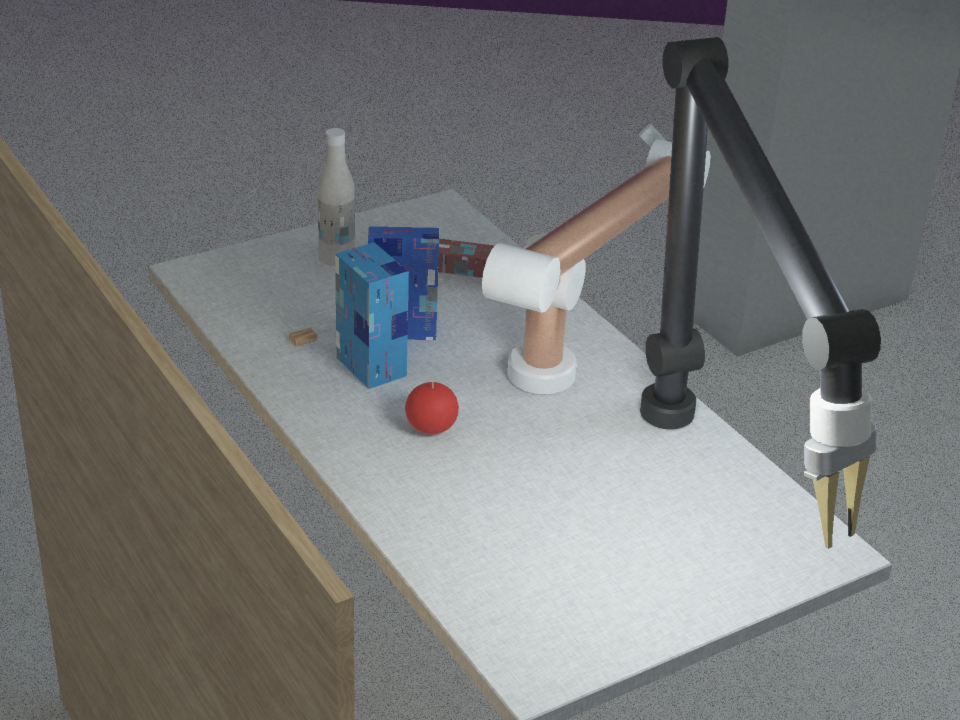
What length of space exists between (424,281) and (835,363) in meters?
0.817

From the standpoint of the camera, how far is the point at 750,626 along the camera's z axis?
2.063 meters

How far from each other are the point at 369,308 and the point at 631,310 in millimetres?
2033

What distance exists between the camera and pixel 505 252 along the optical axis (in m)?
2.248

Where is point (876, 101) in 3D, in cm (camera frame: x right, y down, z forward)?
(94.7, -61.7, 393.3)

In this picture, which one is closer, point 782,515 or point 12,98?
point 782,515

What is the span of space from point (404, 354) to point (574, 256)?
1.008 feet

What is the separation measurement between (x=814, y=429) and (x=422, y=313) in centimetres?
80.1

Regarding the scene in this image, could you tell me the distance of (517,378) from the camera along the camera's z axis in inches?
96.36

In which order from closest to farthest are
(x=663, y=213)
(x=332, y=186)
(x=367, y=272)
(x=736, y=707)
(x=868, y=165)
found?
(x=367, y=272)
(x=332, y=186)
(x=736, y=707)
(x=868, y=165)
(x=663, y=213)

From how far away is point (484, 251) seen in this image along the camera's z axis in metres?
2.711

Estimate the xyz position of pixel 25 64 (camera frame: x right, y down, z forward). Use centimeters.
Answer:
(-149.0, -96.9, 540.2)

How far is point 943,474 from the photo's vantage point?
3792mm

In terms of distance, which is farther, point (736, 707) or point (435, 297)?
point (736, 707)

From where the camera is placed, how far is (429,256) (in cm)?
247.0

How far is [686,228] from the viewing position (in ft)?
7.347

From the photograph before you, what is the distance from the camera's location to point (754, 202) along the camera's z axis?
1.987 metres
